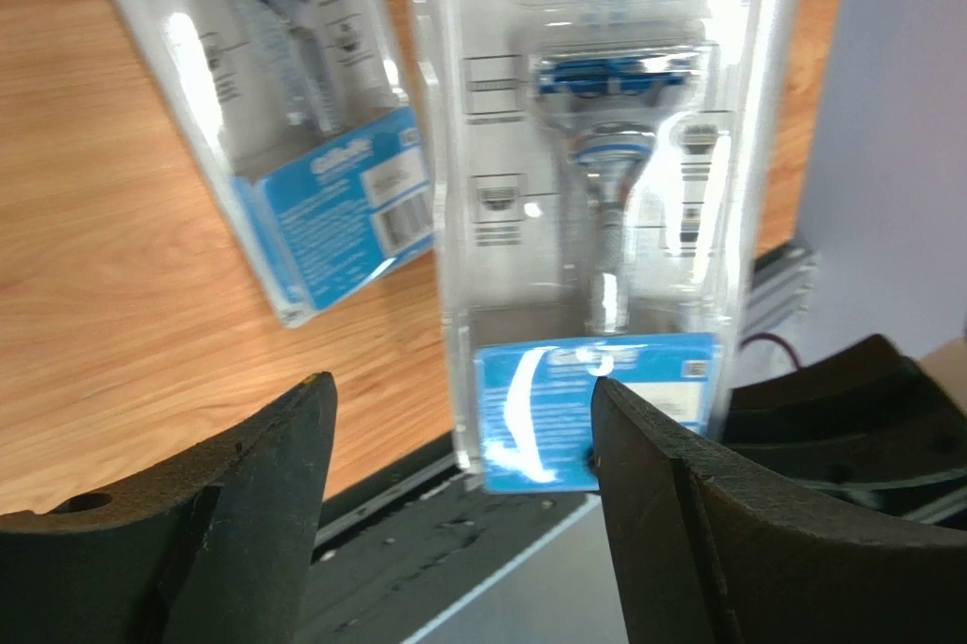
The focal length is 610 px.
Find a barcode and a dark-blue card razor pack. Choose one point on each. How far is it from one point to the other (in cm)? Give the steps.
Barcode: pixel (404, 222), depth ≈ 29.1 cm
Dark-blue card razor pack: pixel (266, 43), depth ≈ 24.0 cm
Gap across the image ≈ 8.1 cm
Depth gap = 29.1 − 24.0 = 5.1 cm
Distance = √(gap across the image² + depth gap²) = √(8.1² + 5.1²) = 9.6 cm
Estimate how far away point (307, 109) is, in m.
0.26
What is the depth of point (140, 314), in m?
0.25
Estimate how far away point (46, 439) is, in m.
0.24
